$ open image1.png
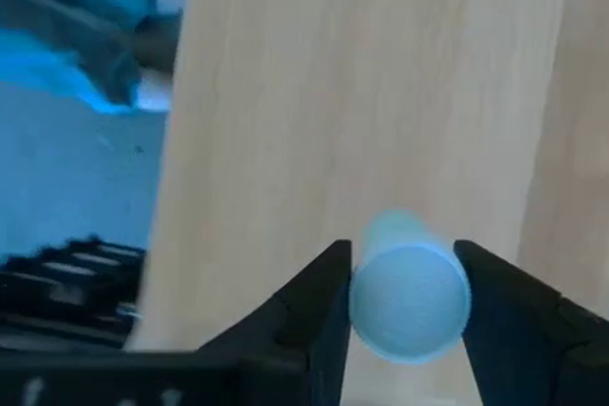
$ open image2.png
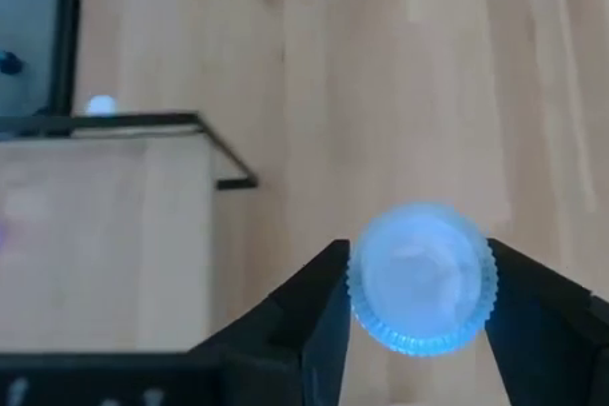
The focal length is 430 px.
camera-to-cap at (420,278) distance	9 cm
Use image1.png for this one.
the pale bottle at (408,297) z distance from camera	8 cm
